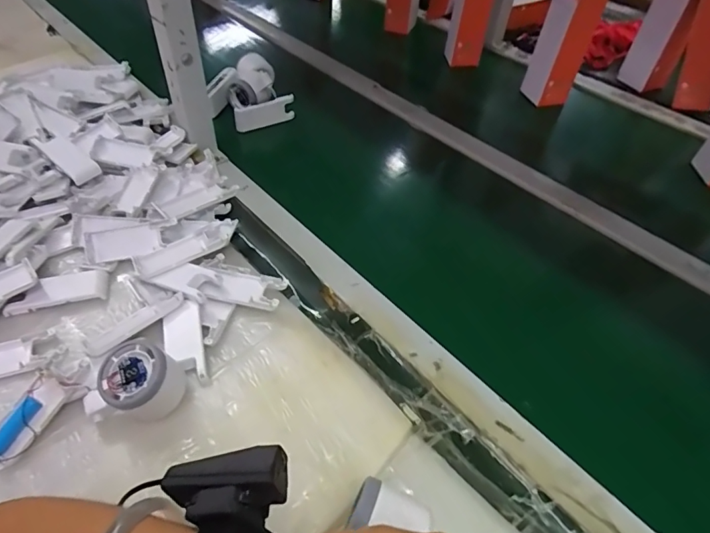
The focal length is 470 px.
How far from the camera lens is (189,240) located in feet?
1.730

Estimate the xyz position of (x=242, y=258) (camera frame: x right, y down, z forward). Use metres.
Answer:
(-0.133, -0.009, 0.539)

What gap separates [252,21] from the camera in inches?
41.82

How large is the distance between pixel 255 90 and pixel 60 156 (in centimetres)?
31.1

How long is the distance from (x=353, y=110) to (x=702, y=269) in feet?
2.525

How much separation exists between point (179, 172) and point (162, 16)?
19.2 cm

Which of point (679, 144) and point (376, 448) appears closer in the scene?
point (376, 448)

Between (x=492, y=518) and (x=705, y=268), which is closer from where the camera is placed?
(x=492, y=518)

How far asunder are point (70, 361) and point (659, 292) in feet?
2.906

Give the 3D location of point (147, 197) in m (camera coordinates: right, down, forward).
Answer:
(-0.268, -0.089, 0.582)

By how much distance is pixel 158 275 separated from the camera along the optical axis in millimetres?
496

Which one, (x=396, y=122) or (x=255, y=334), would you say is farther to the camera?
(x=396, y=122)

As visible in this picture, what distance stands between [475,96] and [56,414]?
1.030 metres

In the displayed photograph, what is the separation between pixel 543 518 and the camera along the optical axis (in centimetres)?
39.1

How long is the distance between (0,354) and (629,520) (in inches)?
22.89

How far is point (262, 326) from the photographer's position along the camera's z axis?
1.586 feet

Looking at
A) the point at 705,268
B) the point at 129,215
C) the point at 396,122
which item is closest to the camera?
the point at 129,215

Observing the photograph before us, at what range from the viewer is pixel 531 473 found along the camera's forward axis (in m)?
0.413

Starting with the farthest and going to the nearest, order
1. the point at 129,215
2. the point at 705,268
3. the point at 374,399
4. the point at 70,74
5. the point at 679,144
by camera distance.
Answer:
the point at 679,144 > the point at 70,74 > the point at 705,268 > the point at 129,215 > the point at 374,399

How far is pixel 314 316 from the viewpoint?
505 mm

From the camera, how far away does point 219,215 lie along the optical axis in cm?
59.0

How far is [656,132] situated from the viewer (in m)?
0.919

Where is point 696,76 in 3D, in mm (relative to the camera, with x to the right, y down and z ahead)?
(565, -317, 824)
